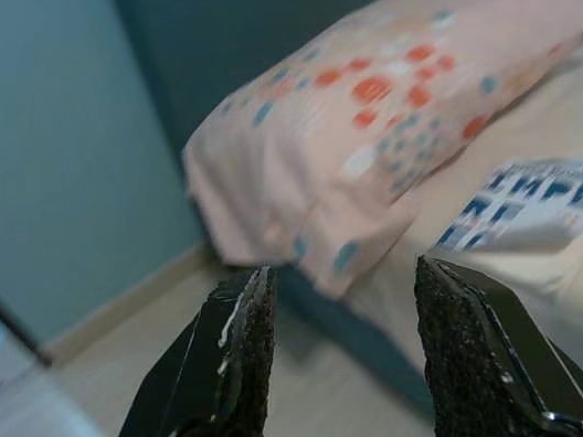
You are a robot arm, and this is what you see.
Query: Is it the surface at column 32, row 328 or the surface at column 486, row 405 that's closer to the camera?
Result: surface at column 486, row 405
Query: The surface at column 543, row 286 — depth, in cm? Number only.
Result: 45.1
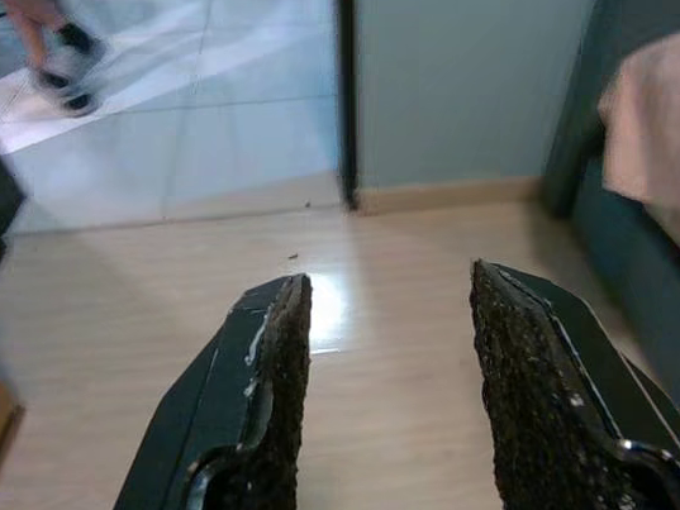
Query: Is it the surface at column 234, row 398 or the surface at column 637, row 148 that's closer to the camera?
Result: surface at column 234, row 398
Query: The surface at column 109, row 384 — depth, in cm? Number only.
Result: 86.9
